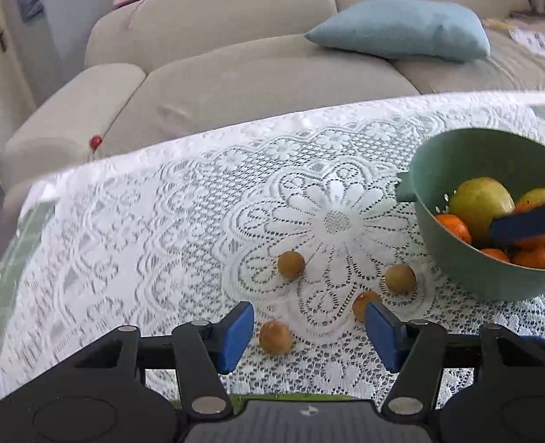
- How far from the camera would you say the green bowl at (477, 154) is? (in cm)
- 30.5 centimetres
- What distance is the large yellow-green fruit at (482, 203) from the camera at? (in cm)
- 25.1 centimetres
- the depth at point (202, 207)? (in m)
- 0.408 metres
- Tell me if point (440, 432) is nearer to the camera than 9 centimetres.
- yes
